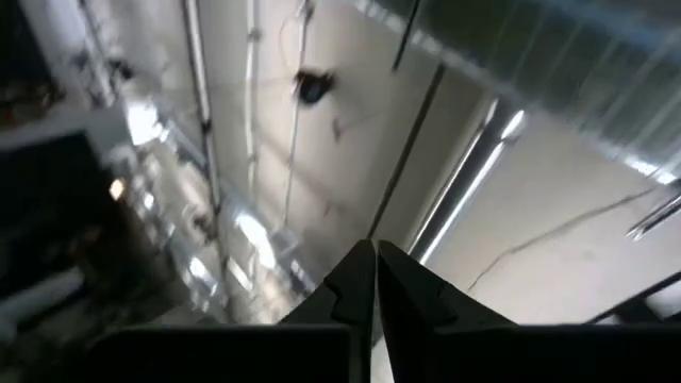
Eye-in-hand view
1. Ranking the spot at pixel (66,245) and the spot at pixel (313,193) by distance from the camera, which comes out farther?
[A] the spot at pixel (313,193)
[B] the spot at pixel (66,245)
B
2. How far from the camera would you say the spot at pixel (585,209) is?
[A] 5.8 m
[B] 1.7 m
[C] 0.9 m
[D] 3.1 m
B
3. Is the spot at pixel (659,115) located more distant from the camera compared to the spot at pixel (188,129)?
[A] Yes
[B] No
B
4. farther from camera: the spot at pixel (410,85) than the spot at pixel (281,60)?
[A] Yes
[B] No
B
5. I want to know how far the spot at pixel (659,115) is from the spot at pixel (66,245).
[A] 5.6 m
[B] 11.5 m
A
